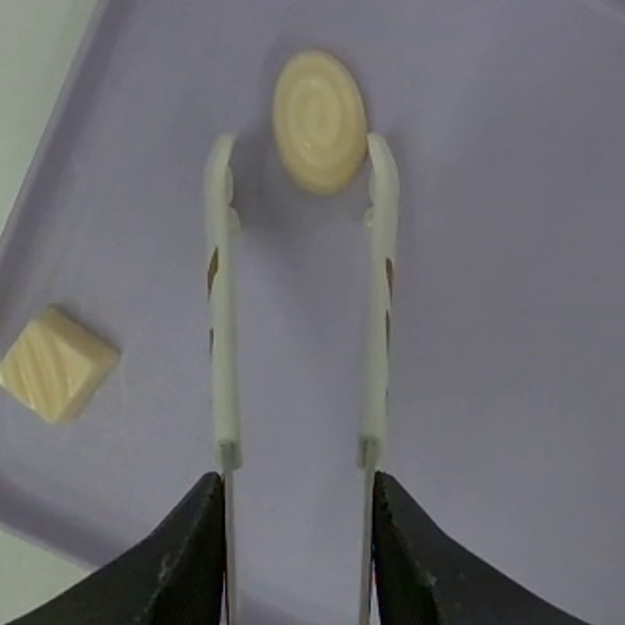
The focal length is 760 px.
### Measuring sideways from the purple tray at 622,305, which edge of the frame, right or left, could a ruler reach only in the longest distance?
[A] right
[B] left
[B]

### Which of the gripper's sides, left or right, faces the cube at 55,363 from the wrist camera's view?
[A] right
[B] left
[B]

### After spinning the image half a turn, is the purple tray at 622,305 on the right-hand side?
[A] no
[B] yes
[A]

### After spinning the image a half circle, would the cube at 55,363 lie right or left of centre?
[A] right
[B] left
[A]

